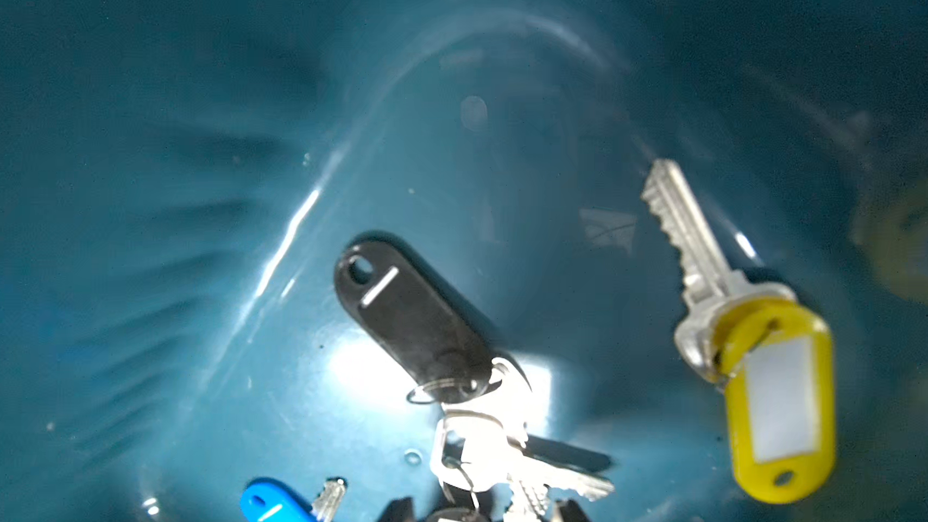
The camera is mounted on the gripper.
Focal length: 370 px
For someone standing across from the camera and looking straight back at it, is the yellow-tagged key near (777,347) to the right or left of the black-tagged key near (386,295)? Left.
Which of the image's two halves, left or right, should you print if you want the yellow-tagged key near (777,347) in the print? Right.
